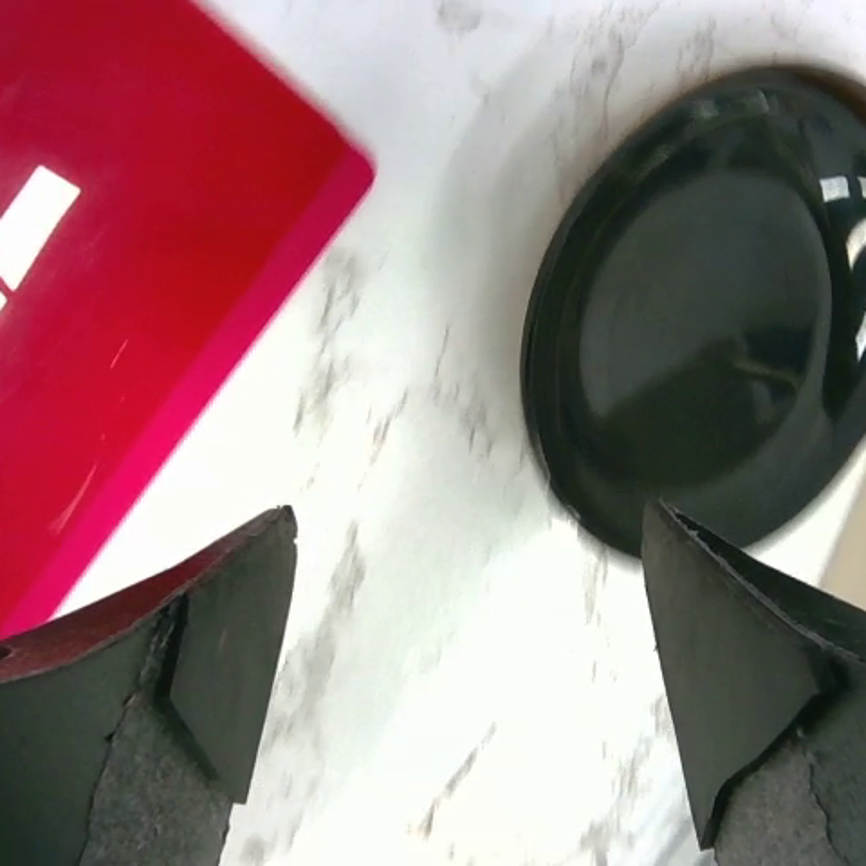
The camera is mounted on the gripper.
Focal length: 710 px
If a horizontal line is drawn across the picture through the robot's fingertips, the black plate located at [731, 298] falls above it.
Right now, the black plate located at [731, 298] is 12.7 cm from the gripper tips.
